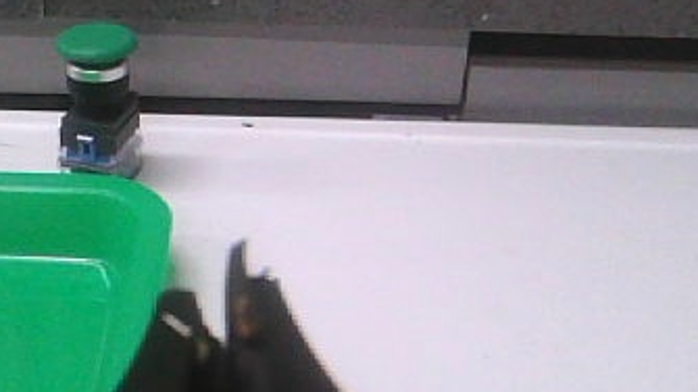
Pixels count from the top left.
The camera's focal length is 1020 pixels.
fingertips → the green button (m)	0.351
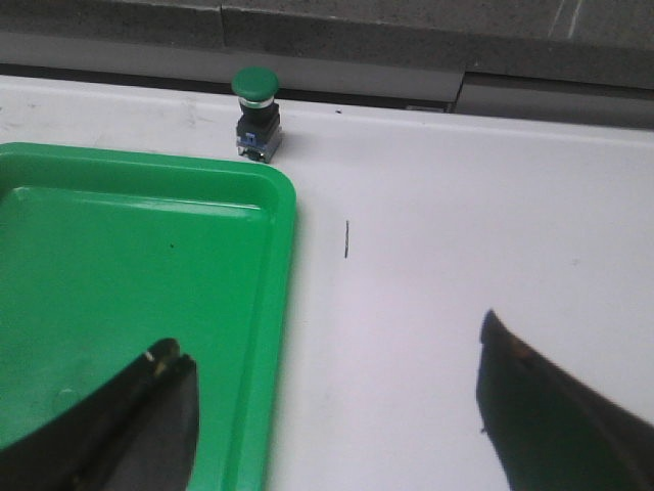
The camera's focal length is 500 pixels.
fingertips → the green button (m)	0.328
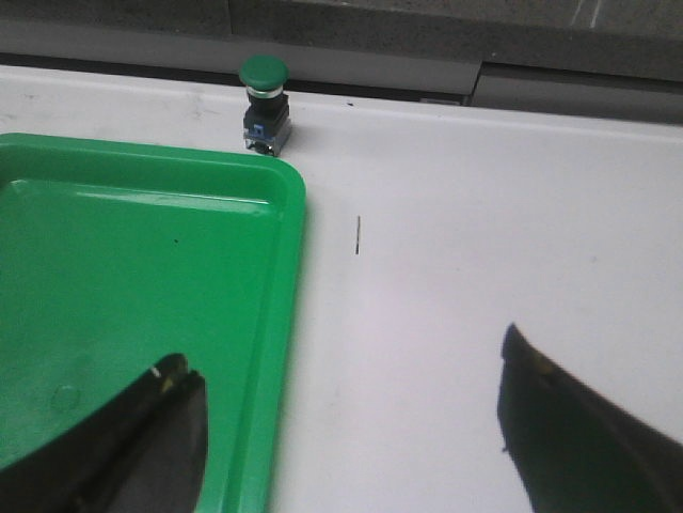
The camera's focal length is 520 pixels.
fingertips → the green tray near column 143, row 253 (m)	0.307
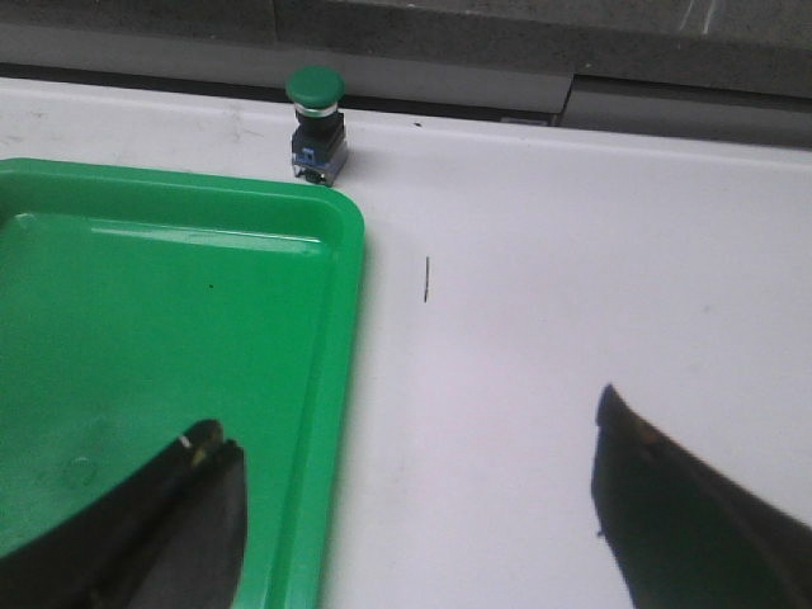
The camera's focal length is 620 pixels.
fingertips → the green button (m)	0.334
